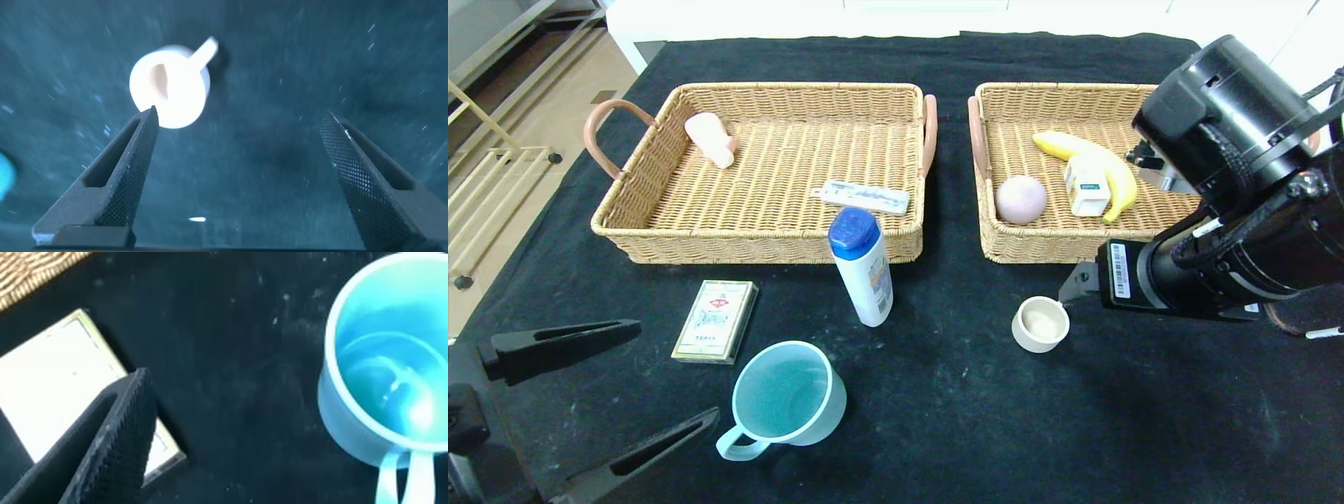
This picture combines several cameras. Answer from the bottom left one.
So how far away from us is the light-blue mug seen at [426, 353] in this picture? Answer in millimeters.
240 millimeters
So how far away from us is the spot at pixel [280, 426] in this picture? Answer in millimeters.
272 millimeters
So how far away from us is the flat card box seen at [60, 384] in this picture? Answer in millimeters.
276 millimeters
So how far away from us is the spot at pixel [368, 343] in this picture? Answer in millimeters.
249 millimeters
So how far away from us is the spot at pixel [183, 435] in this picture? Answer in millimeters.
277 millimeters
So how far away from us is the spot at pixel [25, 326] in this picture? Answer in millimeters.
306 millimeters
